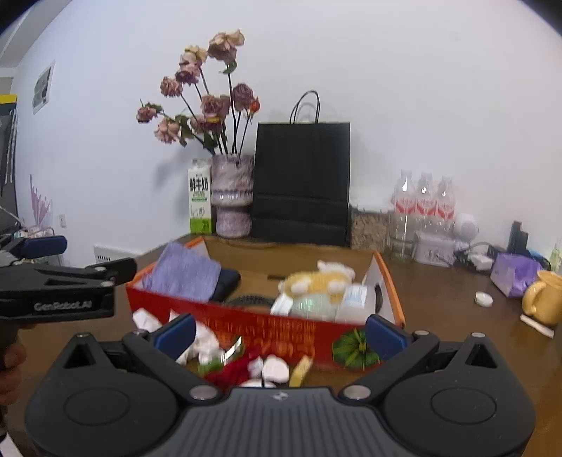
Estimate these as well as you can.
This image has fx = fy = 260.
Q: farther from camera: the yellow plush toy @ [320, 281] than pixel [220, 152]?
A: No.
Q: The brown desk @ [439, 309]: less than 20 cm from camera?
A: No.
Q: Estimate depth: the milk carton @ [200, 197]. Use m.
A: 0.771 m.
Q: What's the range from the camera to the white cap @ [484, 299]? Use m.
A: 0.388 m.
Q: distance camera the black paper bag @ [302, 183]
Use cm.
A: 65.8 cm.
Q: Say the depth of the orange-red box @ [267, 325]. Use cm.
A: 25.9 cm.
